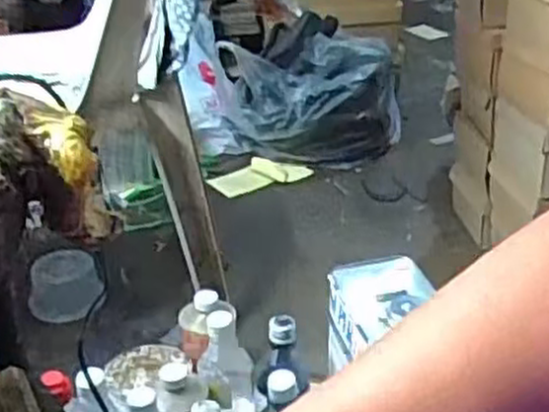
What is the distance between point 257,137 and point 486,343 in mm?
1360

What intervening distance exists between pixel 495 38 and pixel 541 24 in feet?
0.51

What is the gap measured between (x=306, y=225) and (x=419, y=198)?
0.24 m

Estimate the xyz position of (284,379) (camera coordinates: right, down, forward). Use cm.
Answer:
(1.1, 18.3, 82.5)

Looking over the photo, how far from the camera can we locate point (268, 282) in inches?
53.86

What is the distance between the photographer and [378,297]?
87.5 centimetres

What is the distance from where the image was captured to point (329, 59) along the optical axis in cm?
166.7

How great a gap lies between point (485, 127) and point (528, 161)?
0.16 m

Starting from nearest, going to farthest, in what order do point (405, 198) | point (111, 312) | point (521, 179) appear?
point (521, 179) < point (111, 312) < point (405, 198)

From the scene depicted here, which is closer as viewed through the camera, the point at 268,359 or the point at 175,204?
the point at 268,359

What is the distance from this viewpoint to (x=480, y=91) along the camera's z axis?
1245 mm

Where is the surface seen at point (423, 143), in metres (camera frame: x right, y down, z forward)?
(0.334, -0.140, 1.732)

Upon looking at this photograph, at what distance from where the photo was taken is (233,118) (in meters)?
1.68

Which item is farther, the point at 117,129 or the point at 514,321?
the point at 117,129

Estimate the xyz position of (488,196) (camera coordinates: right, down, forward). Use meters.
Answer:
(0.357, -0.016, 1.281)

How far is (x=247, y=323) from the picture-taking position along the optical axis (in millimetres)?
1223

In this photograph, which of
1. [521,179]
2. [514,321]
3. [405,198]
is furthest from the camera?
[405,198]

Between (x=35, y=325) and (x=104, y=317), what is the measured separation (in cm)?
10.4

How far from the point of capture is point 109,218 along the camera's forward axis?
0.56 m

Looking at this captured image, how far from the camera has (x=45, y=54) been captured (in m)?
1.20

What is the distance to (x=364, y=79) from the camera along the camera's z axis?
1.65 m

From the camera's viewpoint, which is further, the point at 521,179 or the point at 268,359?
the point at 521,179

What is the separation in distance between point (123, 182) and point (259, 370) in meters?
0.77
